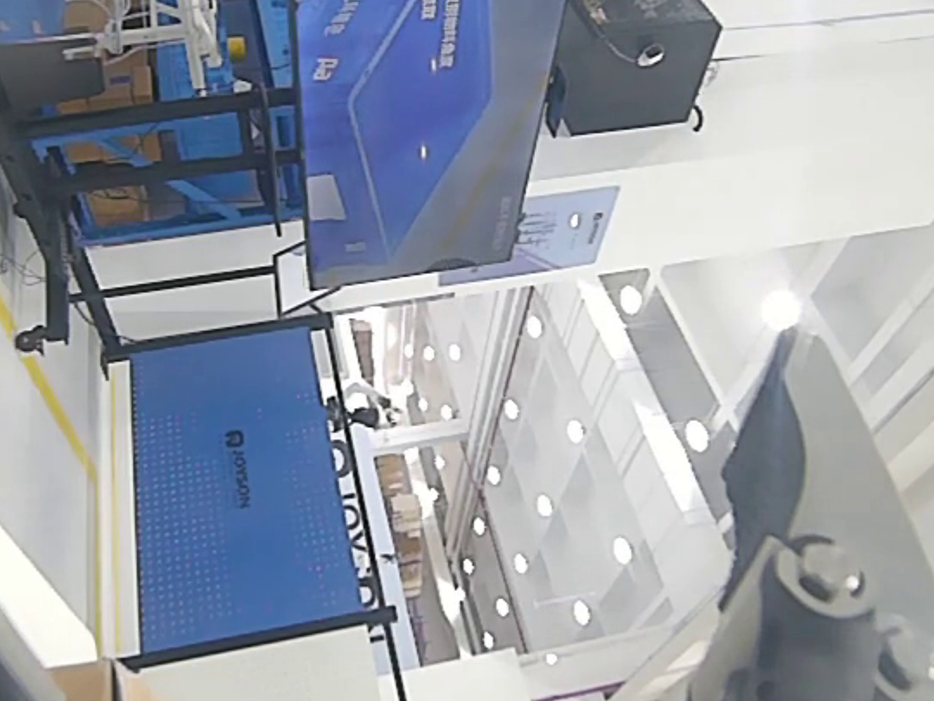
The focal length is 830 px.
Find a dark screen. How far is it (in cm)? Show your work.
Pixel: (429, 108)
Endpoints: (300, 111), (546, 102)
Apparent span = √((546 - 300)² + (111 - 102)²) = 246 px
True span ≈ 78.7 cm
Distance = focal length × true span / apparent span = 830 × 78.7 / 246 = 265.5 cm
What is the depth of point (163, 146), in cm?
289.1
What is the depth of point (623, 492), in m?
6.505
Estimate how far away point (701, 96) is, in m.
3.823
